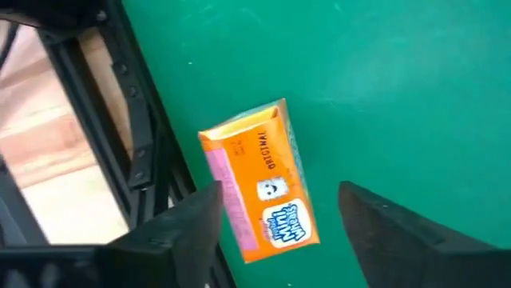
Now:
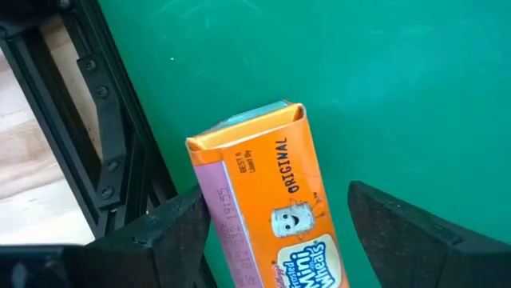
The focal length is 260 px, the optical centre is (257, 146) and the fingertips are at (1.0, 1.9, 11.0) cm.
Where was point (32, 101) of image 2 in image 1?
[71, 98]
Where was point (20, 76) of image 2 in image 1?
[62, 76]
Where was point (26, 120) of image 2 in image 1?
[63, 114]
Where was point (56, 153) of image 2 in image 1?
[91, 142]
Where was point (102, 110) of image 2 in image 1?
[132, 107]
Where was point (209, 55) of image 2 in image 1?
[220, 60]
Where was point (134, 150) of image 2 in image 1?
[158, 139]
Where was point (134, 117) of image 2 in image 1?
[156, 112]
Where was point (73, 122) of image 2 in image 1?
[104, 116]
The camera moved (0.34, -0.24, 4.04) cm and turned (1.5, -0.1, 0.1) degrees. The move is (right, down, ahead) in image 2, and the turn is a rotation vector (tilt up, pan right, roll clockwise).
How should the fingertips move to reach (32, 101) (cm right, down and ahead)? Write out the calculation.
In image 1: (71, 98)
Lens distortion: small
Corrected for the turn = (71, 98) rotated by (-1.5, 0.1, -0.1) degrees = (72, 105)
Disparity in x = 72 - 32 = 40 px
Pixels from centre = 72 - 257 = -185 px
Depth = (focal length * move right - pixels from centre * move ahead) / disparity = (260 * 0.34 - (-185) * 4.04) / 40 = (88.4 - (-747.4)) / 40 = 835.8 / 40 = 20.9 cm
Right of the camera: about -18.4 cm
Down from the camera: about -3.7 cm
From the fingertips = (right, down, depth) - fingertips = (-18.4, -3.7, 20.9) - (1.0, 1.9, 11.0) = (-19.4, -5.6, 9.9) cm
Is that point where the fingertips would close? no
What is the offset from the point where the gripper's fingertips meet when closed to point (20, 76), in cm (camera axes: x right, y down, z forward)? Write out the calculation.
In image 1: (62, 76)
Lens distortion: small
Corrected for the turn = (62, 76) rotated by (-1.5, 0.1, -0.1) degrees = (64, 84)
Disparity in x = 64 - 20 = 44 px
Pixels from centre = 64 - 257 = -193 px
Depth = (focal length * move right - pixels from centre * move ahead) / disparity = (260 * 0.34 - (-193) * 4.04) / 44 = (88.4 - (-779.72)) / 44 = 868.12 / 44 = 19.7 cm
Right of the camera: about -18.3 cm
Down from the camera: about -5.4 cm
From the fingertips = (right, down, depth) - fingertips = (-18.3, -5.4, 19.7) - (1.0, 1.9, 11.0) = (-19.3, -7.3, 8.7) cm
Is that point where the fingertips would close? no
